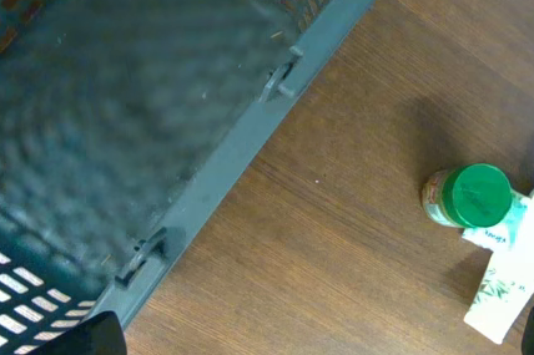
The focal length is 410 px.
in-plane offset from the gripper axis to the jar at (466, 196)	Right by 0.139 m; down by 0.113 m
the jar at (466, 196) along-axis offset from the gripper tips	0.290 m
